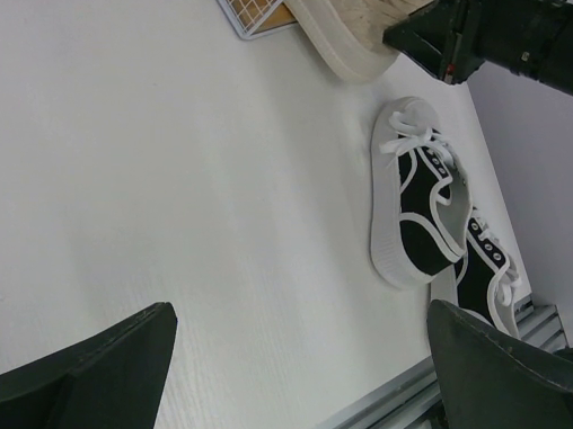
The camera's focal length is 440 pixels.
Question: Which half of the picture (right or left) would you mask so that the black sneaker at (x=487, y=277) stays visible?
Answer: left

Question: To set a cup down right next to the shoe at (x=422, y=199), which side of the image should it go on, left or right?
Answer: right

